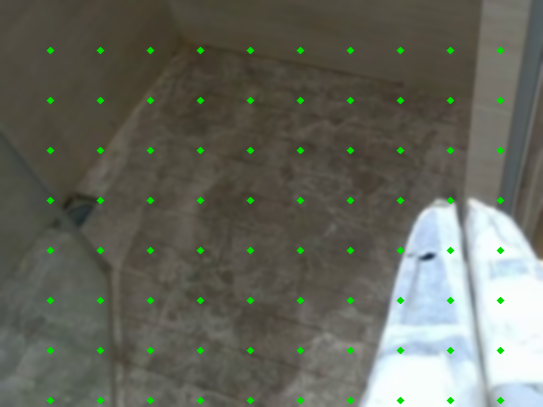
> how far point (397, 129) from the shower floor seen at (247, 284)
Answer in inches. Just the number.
17.4
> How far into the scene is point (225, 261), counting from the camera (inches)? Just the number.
45.4
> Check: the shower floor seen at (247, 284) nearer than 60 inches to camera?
Yes.
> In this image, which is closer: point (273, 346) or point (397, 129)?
point (273, 346)
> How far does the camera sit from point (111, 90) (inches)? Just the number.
52.9
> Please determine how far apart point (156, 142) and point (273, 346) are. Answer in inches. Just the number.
20.1
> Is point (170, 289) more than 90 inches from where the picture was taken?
No.
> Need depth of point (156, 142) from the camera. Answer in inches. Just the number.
52.9
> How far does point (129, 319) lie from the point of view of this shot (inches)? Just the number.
43.9
